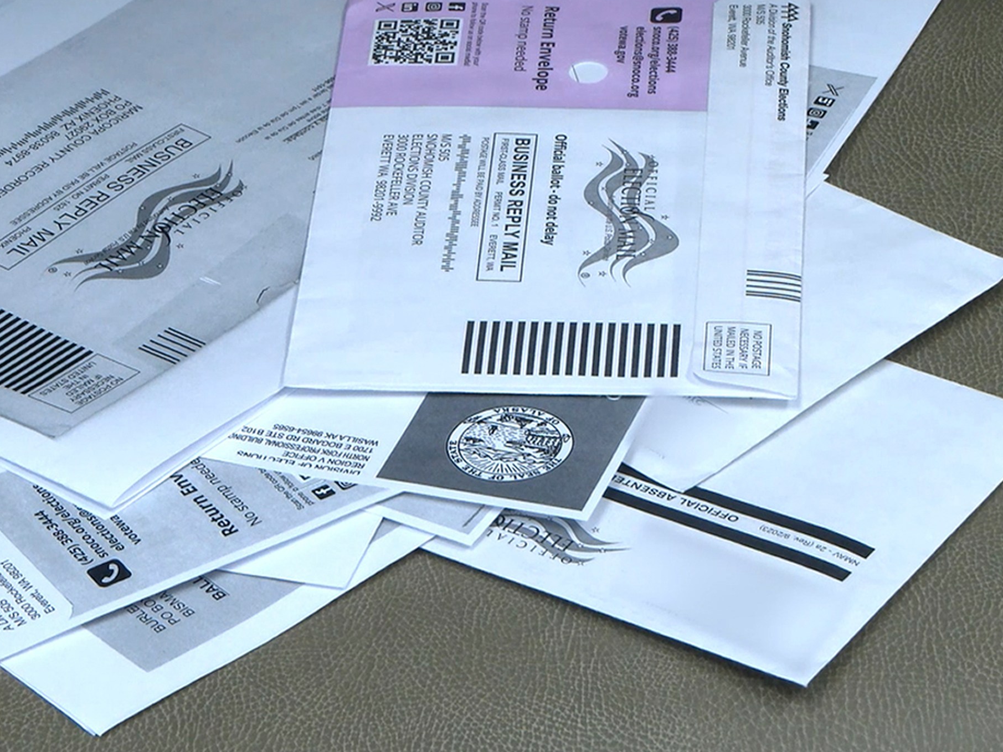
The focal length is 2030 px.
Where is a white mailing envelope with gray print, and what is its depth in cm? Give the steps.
Position in the image: (561, 195)
Endpoints: (308, 235), (802, 160)
Span in the image = √((802 − 308)² + (235 − 160)²) = 500 px
True span ≈ 17.0 cm
Depth = focal length × true span ÷ span in the image = 2030 × 17.0 ÷ 500 = 69.0 cm
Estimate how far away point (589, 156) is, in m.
0.707
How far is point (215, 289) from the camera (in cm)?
68.1
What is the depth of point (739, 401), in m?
0.636
